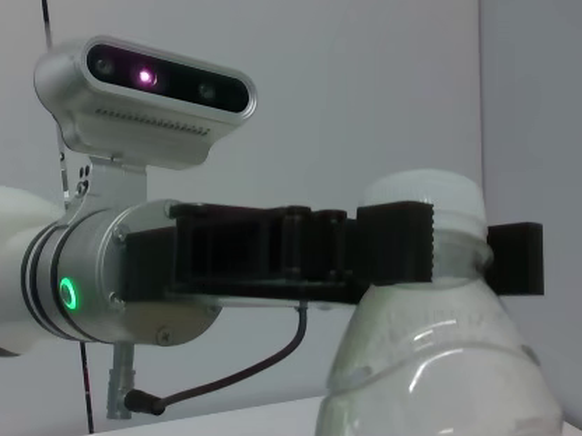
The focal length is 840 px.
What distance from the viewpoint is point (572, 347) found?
736 mm

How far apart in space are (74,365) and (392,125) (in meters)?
0.37

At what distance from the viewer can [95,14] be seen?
0.72 metres

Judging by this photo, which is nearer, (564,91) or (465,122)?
(564,91)

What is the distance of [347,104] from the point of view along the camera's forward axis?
0.80m

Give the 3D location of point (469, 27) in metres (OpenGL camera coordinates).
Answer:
(0.169, 0.182, -0.821)

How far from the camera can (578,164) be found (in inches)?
27.45

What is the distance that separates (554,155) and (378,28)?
0.20 meters

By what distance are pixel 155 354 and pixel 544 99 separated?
0.41 m

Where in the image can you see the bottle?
(439,435)

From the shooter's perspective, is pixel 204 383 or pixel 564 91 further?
pixel 204 383

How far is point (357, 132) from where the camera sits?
807 millimetres

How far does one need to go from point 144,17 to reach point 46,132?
0.13m

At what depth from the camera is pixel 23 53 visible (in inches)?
27.87

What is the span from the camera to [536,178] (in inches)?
29.74

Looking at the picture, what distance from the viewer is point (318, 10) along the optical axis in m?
0.78

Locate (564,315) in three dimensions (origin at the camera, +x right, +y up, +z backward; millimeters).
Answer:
(231, -83, -741)
